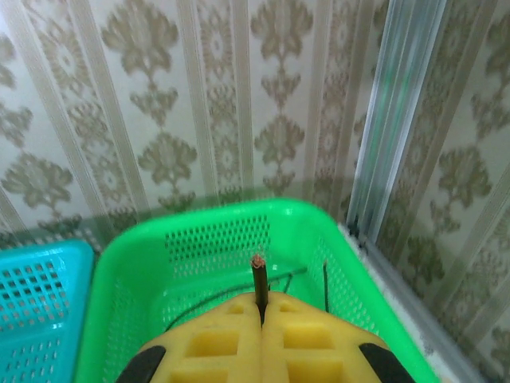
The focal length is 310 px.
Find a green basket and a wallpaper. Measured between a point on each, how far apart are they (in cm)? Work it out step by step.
Green basket: pixel (172, 263), depth ≈ 39.5 cm
Wallpaper: pixel (445, 233), depth ≈ 37.6 cm
Offset across the image ≈ 33.9 cm
Depth offset = 39.5 - 37.6 = 1.9 cm
Distance = sqrt(offset across the image^2 + depth offset^2) = sqrt(33.9^2 + 1.9^2) = 34.0 cm
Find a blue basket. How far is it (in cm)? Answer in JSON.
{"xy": [45, 279], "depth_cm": 34.2}
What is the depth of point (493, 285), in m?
0.325
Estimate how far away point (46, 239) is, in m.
0.383
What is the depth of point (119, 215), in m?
0.395
